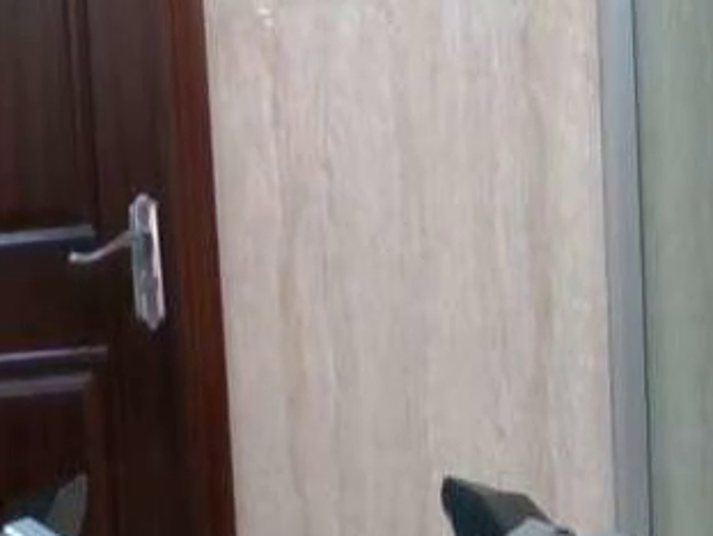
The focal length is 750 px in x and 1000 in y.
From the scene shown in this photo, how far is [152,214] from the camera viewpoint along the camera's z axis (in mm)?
1059

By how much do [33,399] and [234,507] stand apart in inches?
13.46

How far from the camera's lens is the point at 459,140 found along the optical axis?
3.302 feet

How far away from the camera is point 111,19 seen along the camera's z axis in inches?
41.10

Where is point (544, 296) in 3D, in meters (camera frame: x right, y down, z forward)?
(0.239, 0.026, 1.032)

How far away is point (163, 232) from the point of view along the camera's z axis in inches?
41.81

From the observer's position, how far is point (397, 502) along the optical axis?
1.03 m

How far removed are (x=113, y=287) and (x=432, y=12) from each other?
53.3 cm

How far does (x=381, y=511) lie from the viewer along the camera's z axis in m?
1.03

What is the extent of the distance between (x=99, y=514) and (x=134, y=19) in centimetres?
55.4

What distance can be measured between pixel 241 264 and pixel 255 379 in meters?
0.12

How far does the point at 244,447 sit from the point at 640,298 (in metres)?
0.52

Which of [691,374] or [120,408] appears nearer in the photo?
[691,374]

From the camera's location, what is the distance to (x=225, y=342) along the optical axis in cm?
99.4

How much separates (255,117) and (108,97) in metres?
0.24

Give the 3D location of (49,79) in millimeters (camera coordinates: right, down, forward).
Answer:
(-450, -211, 1044)

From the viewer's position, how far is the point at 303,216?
99.2 centimetres

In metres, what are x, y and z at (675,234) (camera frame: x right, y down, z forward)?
(0.371, -0.031, 0.962)

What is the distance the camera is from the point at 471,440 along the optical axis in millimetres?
1034
